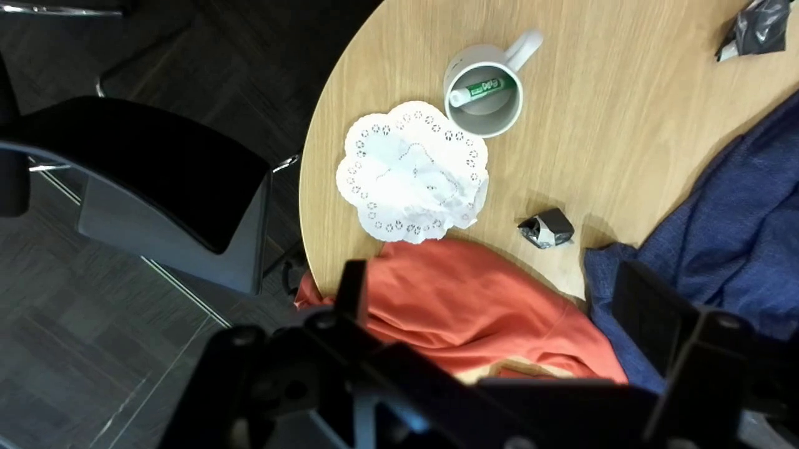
| the white lacy doily at column 412, row 175 - width | 8.7 in |
